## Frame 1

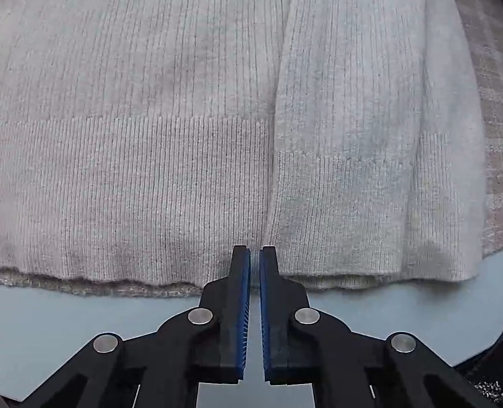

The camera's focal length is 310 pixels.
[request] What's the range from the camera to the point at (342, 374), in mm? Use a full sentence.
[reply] The point at (342, 374) lies at roughly 64 mm from the camera.
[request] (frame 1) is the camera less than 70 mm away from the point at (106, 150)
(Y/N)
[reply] N
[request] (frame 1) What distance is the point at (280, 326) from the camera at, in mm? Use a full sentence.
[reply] The distance between the camera and the point at (280, 326) comes out to 89 mm.
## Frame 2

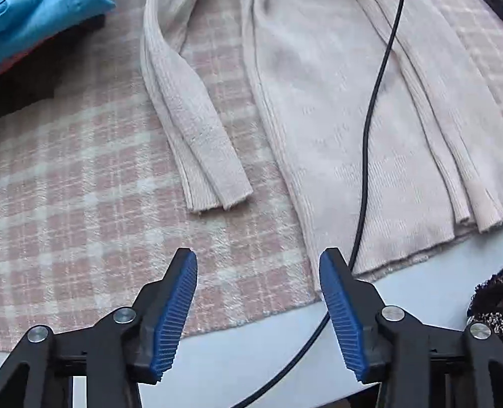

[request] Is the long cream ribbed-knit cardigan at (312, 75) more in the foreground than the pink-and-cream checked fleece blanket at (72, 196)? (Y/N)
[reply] N
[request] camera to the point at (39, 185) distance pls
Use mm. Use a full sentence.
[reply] The point at (39, 185) has a depth from the camera of 206 mm.
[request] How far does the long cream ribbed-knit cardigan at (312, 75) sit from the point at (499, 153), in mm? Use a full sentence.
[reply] The vector from the point at (499, 153) to the long cream ribbed-knit cardigan at (312, 75) has a length of 195 mm.
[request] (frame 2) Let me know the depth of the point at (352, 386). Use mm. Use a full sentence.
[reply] Along the camera's viewing axis, the point at (352, 386) is 185 mm out.
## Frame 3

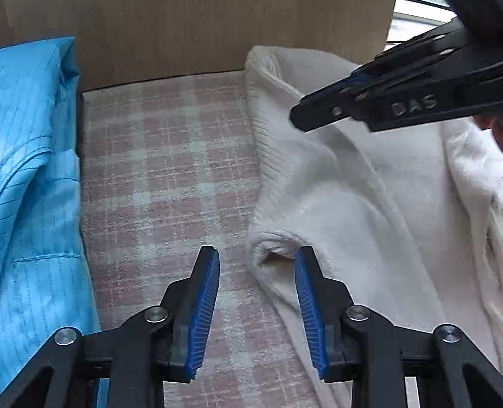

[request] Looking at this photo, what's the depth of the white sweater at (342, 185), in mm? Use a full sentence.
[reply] The estimated depth of the white sweater at (342, 185) from the camera is 204 mm.
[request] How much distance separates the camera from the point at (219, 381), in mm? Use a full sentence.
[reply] Relative to the camera, the point at (219, 381) sits at a depth of 167 mm.
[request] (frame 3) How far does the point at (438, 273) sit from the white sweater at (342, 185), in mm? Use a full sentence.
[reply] Measured point to point, the white sweater at (342, 185) and the point at (438, 273) are 99 mm apart.
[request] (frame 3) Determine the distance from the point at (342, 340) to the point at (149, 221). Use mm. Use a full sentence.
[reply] The actual distance between the point at (342, 340) and the point at (149, 221) is close to 163 mm.
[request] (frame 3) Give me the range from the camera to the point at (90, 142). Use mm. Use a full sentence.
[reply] The point at (90, 142) appears at a camera distance of 225 mm.
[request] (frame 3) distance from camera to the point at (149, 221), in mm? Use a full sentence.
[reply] The distance from the camera to the point at (149, 221) is 204 mm.
